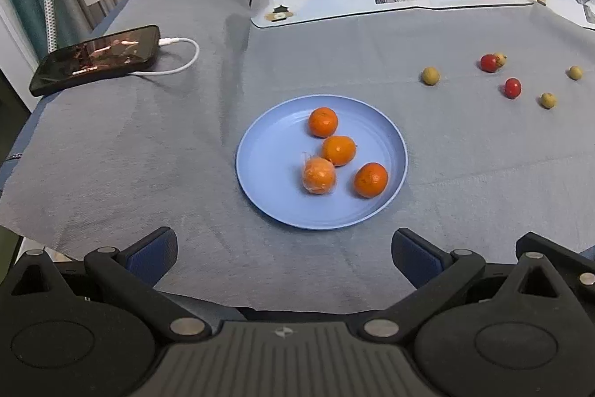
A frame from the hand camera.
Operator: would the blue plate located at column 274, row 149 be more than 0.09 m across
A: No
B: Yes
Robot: B
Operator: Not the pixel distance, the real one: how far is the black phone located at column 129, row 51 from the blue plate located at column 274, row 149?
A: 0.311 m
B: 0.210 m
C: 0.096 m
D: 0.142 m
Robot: B
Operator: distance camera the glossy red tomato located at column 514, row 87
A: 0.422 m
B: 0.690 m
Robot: A
